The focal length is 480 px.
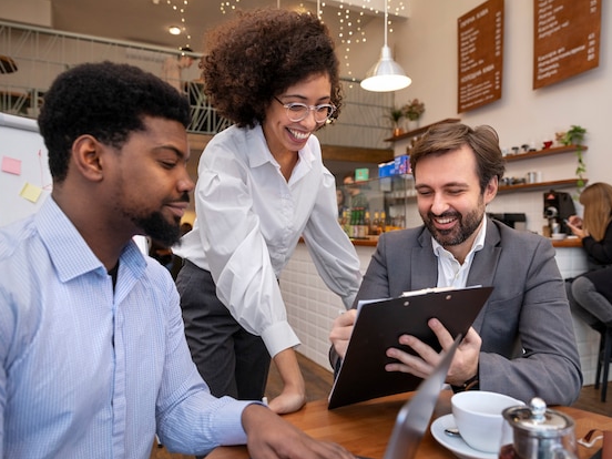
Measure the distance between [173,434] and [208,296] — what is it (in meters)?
0.56

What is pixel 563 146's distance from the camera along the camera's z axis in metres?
4.81

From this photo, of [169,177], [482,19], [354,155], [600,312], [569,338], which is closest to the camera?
[169,177]

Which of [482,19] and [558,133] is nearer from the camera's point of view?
[558,133]

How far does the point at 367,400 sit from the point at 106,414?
1.76 ft

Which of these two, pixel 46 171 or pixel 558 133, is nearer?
pixel 46 171

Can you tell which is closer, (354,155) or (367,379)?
(367,379)

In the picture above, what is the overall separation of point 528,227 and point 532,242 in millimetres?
4455

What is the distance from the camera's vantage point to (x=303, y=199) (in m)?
1.56

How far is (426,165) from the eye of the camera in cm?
145

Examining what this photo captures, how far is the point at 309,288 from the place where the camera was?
421 cm

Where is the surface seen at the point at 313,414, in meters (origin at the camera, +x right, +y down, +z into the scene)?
(0.01, 0.38, 0.98)

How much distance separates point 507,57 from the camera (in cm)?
572

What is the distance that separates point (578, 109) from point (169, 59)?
18.8 feet

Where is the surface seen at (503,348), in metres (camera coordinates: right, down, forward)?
(0.53, 0.32, 1.29)

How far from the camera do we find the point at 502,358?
1.03m

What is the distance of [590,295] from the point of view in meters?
3.33

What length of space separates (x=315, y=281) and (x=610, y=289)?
7.20ft

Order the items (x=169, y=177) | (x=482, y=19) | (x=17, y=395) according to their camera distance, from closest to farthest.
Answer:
1. (x=17, y=395)
2. (x=169, y=177)
3. (x=482, y=19)

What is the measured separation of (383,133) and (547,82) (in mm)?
3729

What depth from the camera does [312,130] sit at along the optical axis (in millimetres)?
1384

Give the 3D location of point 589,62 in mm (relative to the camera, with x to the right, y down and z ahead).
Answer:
(2768, -1630, 4644)

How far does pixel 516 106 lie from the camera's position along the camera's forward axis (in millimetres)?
5642
